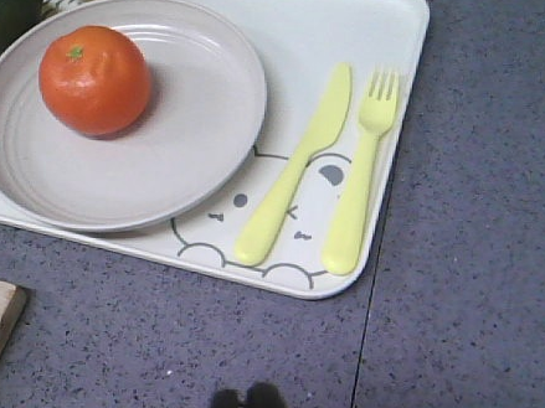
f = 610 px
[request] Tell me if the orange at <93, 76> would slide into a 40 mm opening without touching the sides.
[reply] no
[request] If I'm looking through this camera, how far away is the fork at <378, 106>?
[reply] Somewhere near 420 mm.
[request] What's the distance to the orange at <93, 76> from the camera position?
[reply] It's about 383 mm away.
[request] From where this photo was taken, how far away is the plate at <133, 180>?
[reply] Looks like 415 mm.
